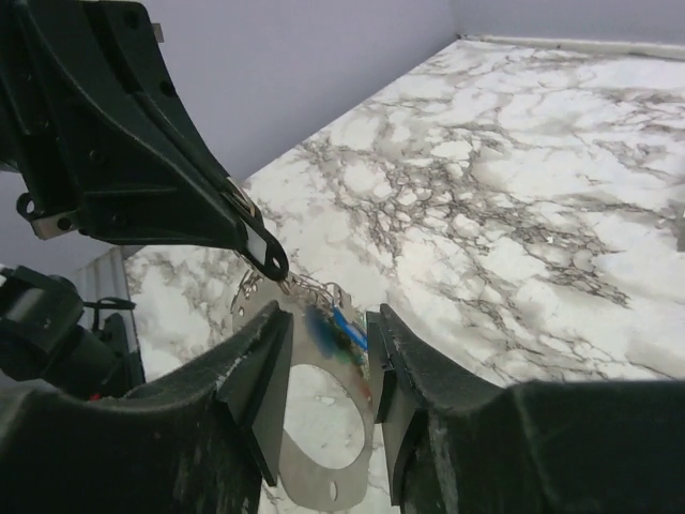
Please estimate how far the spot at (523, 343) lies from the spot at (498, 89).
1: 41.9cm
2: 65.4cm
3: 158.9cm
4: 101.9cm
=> 1
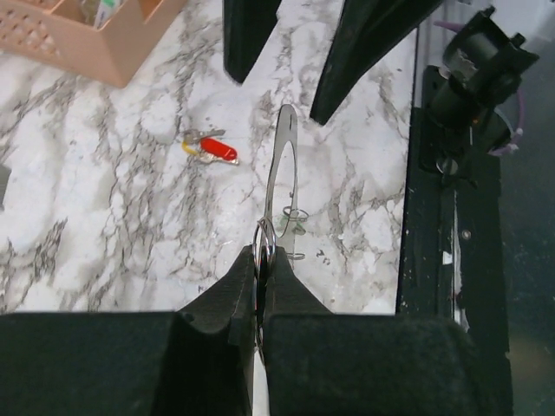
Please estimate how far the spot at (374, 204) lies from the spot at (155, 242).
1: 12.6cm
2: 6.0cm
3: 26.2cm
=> 3
